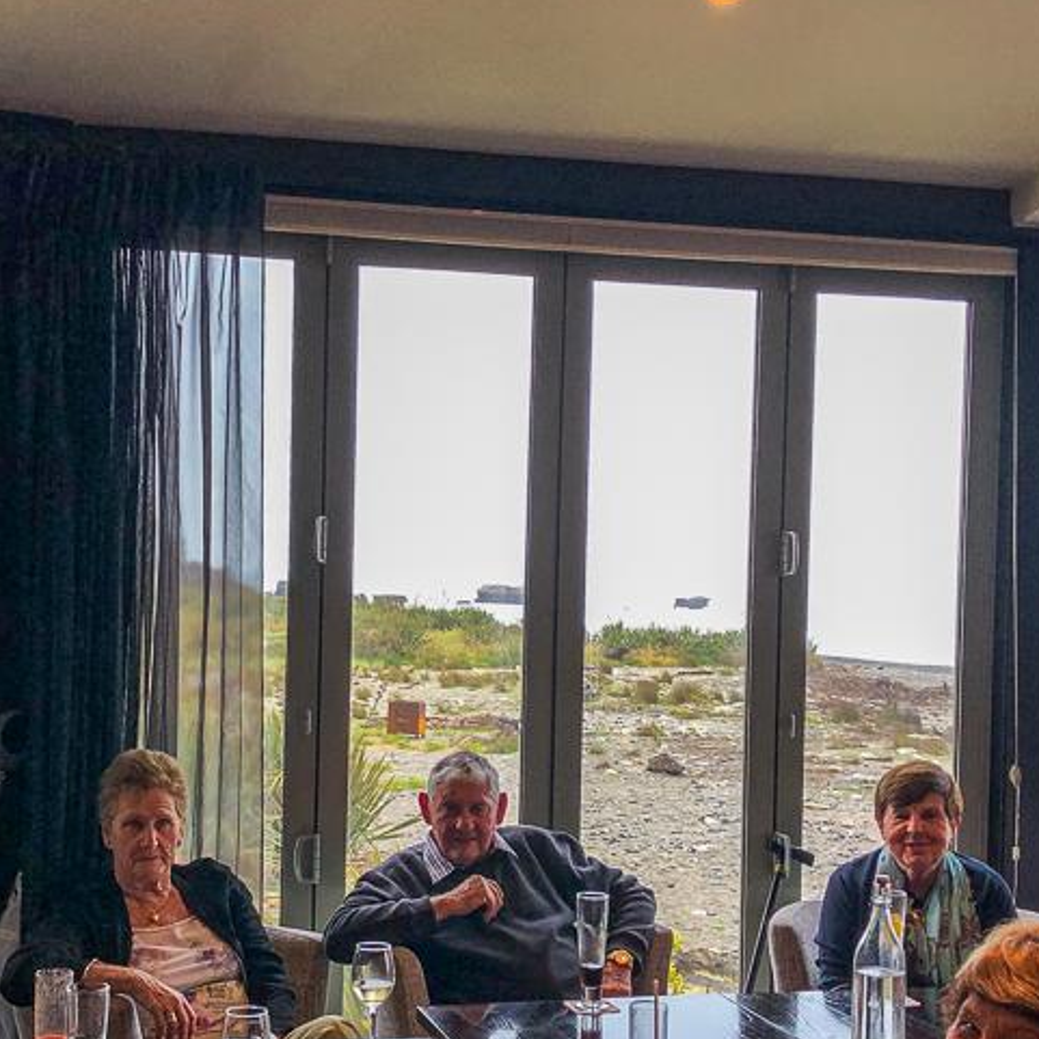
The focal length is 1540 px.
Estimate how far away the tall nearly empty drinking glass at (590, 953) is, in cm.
288.1
